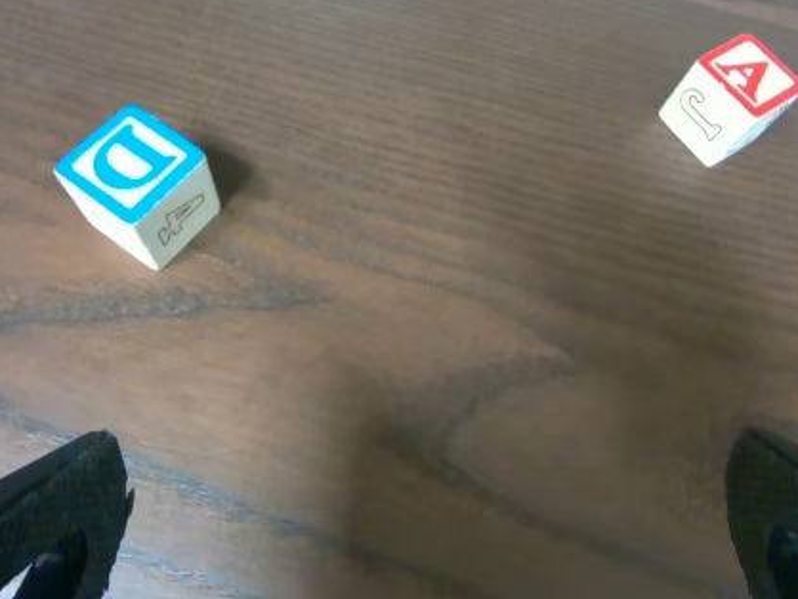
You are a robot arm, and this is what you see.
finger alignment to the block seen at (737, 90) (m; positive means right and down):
0.107, -0.035
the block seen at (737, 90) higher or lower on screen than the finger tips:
higher
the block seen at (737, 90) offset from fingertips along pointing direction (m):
0.141
